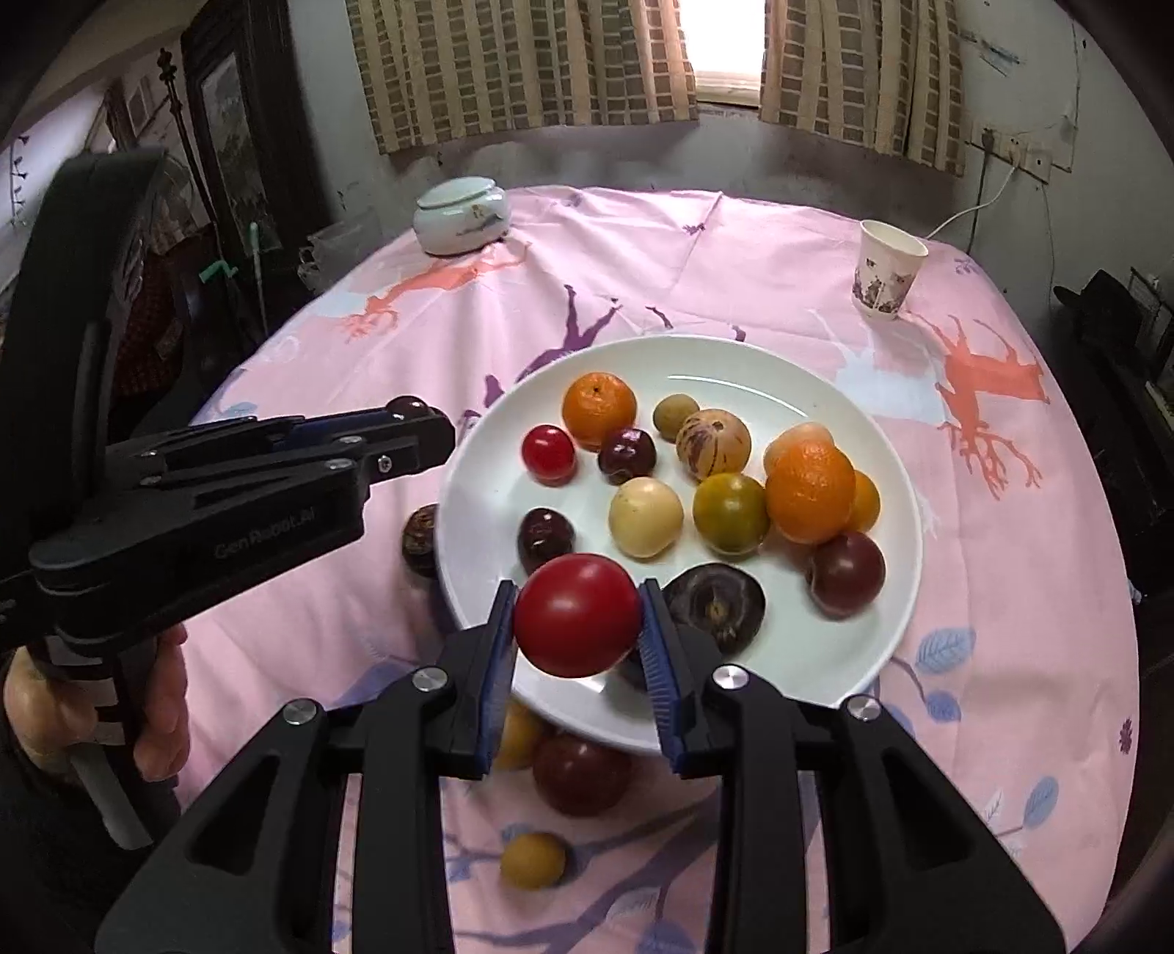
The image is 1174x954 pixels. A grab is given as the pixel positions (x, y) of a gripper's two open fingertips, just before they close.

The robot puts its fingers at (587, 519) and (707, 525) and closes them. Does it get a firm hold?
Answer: Yes

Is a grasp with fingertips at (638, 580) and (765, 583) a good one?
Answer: No

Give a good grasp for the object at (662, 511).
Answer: [[575, 542], [712, 510]]

